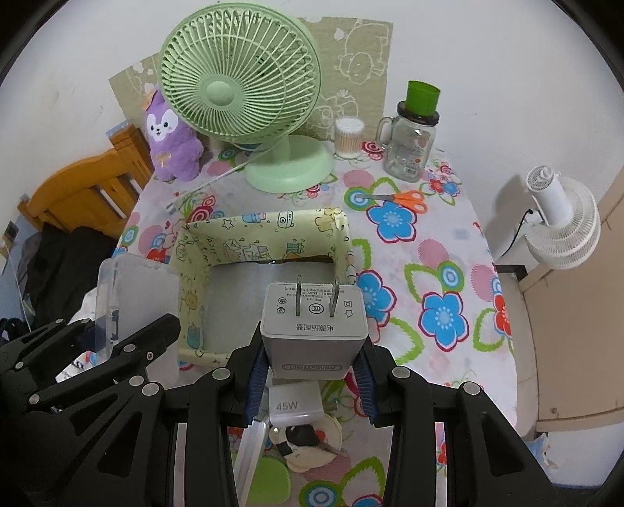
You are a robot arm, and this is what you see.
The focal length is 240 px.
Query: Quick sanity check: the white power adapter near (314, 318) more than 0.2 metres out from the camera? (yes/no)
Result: No
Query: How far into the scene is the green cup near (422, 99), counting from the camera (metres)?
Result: Its depth is about 0.268 metres.
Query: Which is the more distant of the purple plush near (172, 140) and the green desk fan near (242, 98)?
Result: Looks like the purple plush.
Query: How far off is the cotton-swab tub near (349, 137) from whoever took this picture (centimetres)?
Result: Looks like 40.0 centimetres.
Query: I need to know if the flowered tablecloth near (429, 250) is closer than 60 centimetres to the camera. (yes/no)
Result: Yes
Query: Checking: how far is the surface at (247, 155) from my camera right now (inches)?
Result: The camera is 18.7 inches from the surface at (247, 155).
